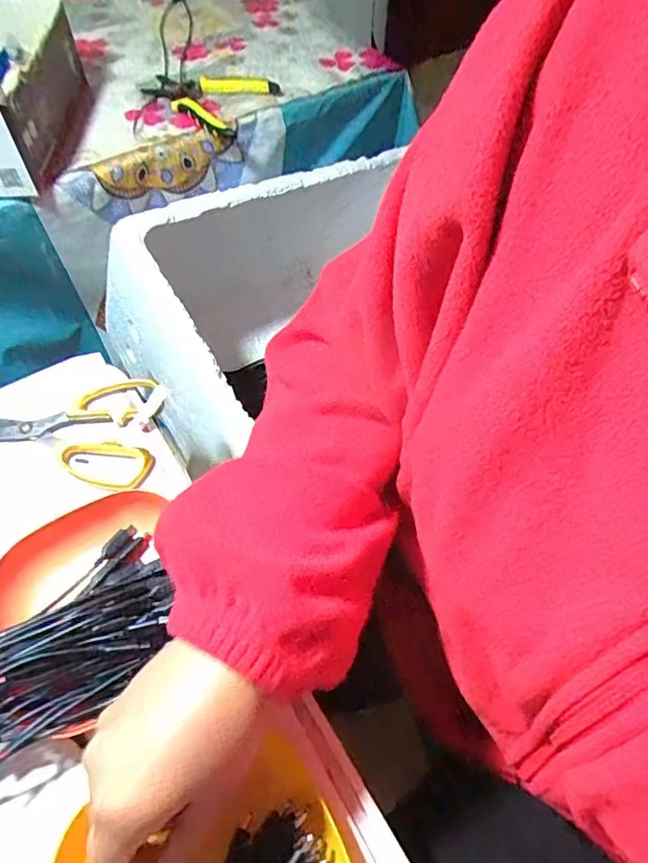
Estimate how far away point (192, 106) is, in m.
0.698
